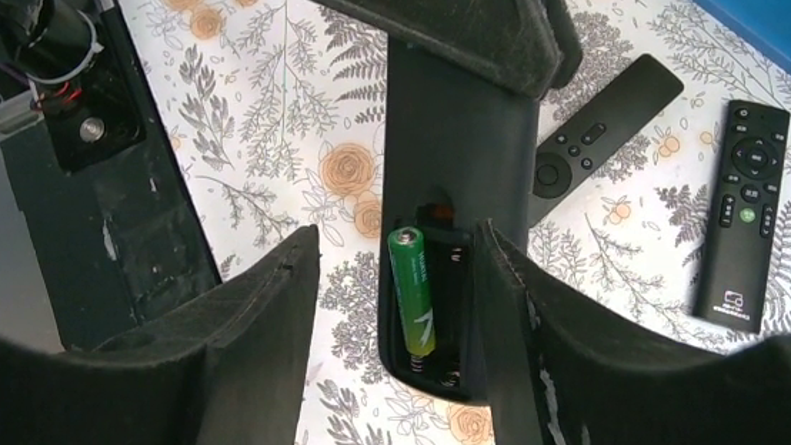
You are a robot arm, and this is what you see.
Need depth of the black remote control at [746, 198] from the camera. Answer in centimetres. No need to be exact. 36
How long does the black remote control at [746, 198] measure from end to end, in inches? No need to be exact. 6
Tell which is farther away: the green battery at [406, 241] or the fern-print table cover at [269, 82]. fern-print table cover
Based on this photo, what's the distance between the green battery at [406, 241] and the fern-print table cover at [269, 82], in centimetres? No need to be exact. 30
